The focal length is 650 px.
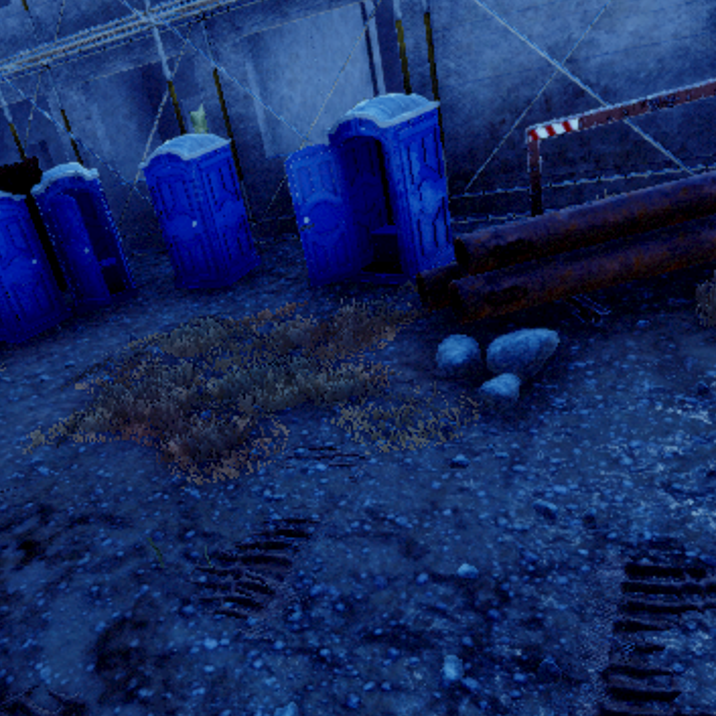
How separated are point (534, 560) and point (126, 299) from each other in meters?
9.06

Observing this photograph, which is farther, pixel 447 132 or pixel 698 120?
pixel 447 132

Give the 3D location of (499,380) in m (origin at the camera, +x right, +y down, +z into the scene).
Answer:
(1.23, 0.20, 6.07)

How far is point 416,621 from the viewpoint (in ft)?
13.7

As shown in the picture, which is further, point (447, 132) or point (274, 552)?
point (447, 132)

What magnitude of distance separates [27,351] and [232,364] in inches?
166

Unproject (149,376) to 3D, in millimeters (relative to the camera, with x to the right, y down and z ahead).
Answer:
(-2730, 235, 8096)

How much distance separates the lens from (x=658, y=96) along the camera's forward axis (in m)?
7.77

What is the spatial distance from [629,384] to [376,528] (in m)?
2.74

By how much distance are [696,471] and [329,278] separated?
571 cm

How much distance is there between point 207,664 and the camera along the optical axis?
3.99 meters

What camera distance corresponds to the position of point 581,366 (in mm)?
6540

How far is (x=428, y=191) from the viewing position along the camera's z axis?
9.12 metres

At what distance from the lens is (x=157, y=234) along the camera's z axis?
47.1 ft

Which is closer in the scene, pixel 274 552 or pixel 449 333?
pixel 274 552

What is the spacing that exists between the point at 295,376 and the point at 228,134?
23.4 feet

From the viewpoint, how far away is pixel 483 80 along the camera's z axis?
35.5 feet

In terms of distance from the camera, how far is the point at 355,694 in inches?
147

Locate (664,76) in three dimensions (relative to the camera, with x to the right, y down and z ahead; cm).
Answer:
(431, -406, 1011)

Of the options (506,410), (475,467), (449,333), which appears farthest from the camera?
(449,333)

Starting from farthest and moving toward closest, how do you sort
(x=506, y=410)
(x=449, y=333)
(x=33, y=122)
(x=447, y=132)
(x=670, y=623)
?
(x=33, y=122)
(x=447, y=132)
(x=449, y=333)
(x=506, y=410)
(x=670, y=623)

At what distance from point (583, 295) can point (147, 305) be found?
268 inches

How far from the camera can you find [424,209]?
912 cm
